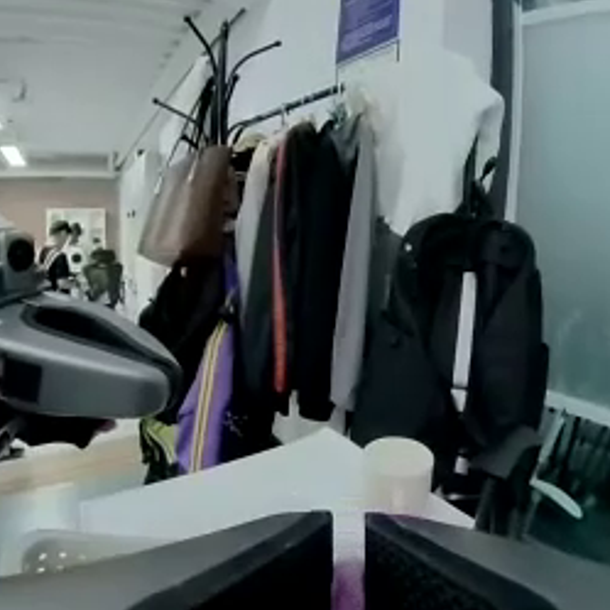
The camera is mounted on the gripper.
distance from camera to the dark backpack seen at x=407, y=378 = 60 cm
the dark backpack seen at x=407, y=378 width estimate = 31 cm
